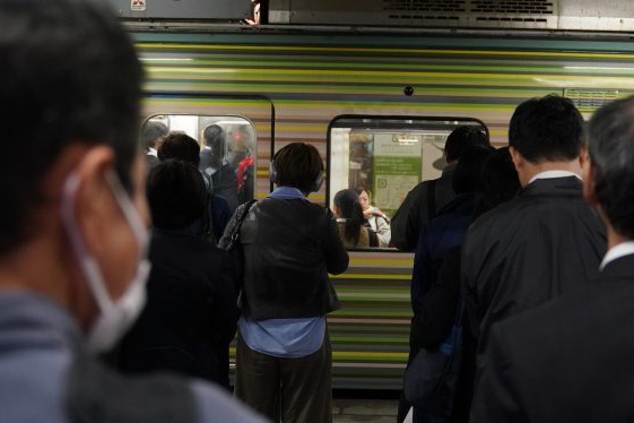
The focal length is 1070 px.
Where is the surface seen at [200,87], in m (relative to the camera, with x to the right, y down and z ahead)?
(-0.83, -0.89, 7.77)

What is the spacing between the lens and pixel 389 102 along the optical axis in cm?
762

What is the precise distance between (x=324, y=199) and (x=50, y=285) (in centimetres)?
666

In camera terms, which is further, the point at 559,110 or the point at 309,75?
the point at 309,75

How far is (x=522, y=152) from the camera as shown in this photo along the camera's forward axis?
3657 mm

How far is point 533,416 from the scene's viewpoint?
6.20 feet

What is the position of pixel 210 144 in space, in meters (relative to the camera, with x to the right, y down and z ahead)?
(-0.76, -0.48, 7.77)

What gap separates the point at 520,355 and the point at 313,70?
590cm

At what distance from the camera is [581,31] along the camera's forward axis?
7455 mm

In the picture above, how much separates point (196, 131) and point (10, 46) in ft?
22.5

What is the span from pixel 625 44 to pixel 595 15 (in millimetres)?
308

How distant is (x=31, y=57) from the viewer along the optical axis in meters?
0.99

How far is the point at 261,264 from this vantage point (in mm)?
5309

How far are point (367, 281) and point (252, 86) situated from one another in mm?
1624

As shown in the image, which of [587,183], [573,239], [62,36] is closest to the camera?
[62,36]

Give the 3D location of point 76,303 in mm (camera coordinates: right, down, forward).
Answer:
(-234, 90, 1071)

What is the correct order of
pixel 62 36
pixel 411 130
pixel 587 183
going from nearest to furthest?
pixel 62 36 < pixel 587 183 < pixel 411 130

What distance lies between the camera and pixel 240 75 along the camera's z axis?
305 inches

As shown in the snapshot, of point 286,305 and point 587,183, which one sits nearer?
point 587,183

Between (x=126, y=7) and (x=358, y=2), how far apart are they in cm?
170

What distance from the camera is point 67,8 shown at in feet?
3.39

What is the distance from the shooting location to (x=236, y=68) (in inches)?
305
